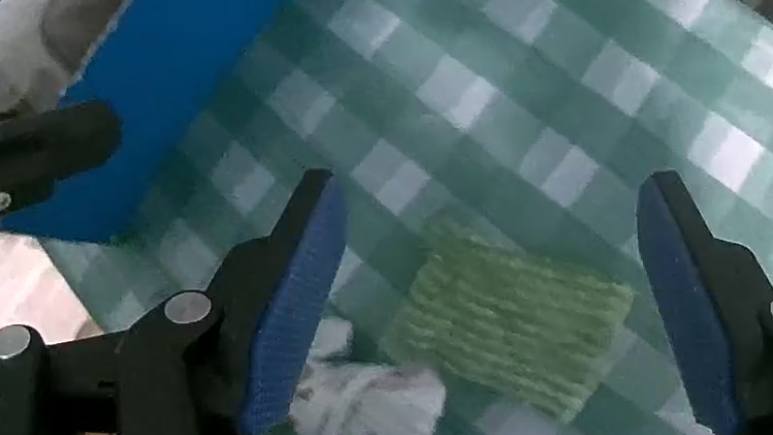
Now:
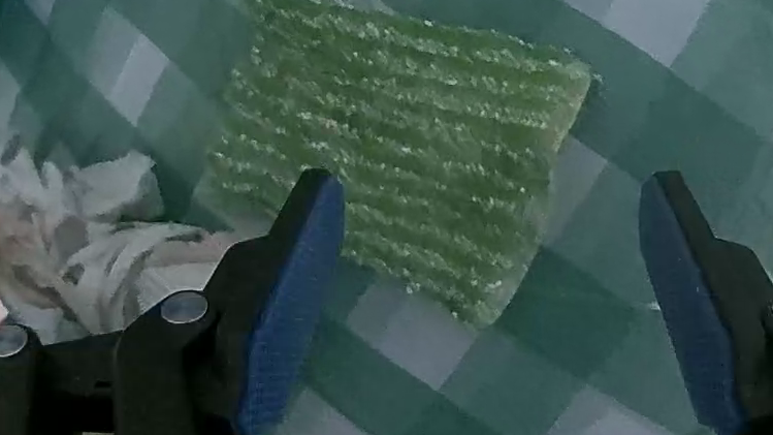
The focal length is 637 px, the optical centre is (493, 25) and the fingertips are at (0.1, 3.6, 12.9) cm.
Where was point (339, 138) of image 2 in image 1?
[492, 320]
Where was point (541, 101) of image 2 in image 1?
[607, 305]
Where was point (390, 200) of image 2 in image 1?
[518, 354]
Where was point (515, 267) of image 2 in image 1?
[585, 391]
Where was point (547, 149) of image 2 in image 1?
[609, 330]
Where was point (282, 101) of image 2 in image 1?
[455, 296]
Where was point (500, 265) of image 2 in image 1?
[577, 390]
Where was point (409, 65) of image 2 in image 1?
[535, 282]
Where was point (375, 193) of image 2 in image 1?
[511, 350]
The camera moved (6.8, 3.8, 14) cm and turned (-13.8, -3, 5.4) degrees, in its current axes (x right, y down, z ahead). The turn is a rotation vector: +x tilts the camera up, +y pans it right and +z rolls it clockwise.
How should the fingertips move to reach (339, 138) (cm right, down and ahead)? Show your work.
Same point in image 1: (492, 320)
Lens distortion: significant, but it mostly cancels in the depth
Corrected for the turn = (492, 320) rotated by (13.8, 3, -5.4) degrees = (543, 147)
Disparity in x = 543 - 339 = 204 px
Pixels from centre = 543 - 493 = 50 px
Depth = (focal length * move right - pixels from centre * move ahead) / disparity = (637 * 6.8 - 50 * 14) / 204 = (4331.6 - 700) / 204 = 3631.6 / 204 = 17.8 cm
Right of the camera ~ -4.4 cm
Down from the camera ~ 3.3 cm
From the fingertips = (right, down, depth) - fingertips = (-4.4, 3.3, 17.8) - (0.1, 3.6, 12.9) = (-4.5, -0.3, 4.9) cm
Would the fingertips close on that exact spot? no
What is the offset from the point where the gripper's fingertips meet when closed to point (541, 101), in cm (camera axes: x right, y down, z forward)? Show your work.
Same point in image 1: (607, 305)
Lens distortion: too large to triangulate
Depth by eye ~ 16.2 cm
Right of the camera = (x - centre x) * depth / focal length = (541 - 493) * 16.2 / 637 = 1.2 cm
Down from the camera = (y - centre y) * depth / focal length = (101 - 25) * 16.2 / 637 = 1.9 cm
From the fingertips = (right, down, depth) - fingertips = (1.2, 1.9, 16.2) - (0.1, 3.6, 12.9) = (1.1, -1.7, 3.3) cm
Would the fingertips close on that exact spot? no
